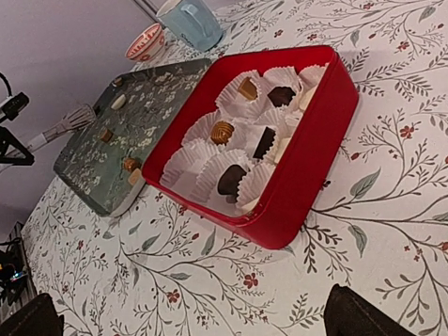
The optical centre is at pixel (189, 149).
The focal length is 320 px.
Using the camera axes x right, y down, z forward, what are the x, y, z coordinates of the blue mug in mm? (-9, -227, 505)
